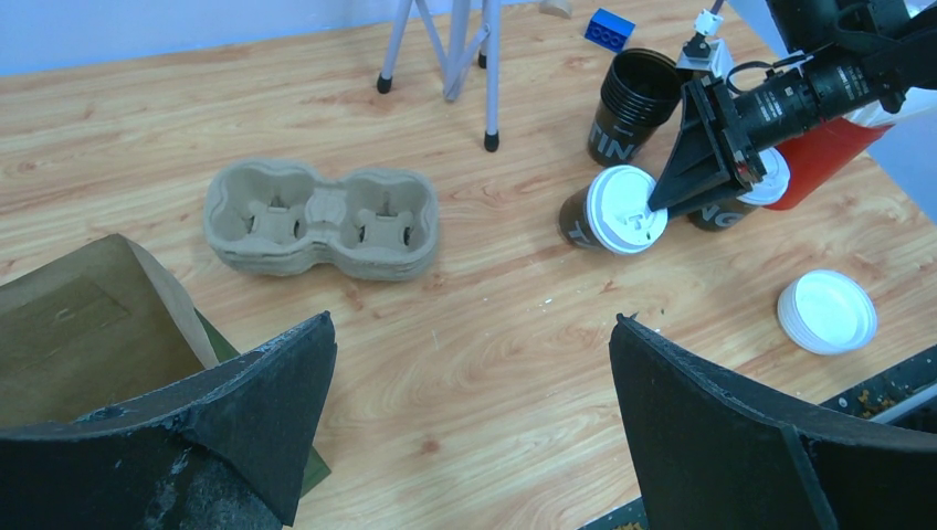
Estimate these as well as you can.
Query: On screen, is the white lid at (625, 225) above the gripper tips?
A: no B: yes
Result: B
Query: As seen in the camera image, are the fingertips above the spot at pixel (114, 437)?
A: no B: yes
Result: B
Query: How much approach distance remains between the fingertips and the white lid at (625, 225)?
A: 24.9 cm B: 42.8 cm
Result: A
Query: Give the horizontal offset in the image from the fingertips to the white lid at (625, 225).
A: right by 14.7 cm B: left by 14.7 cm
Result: A
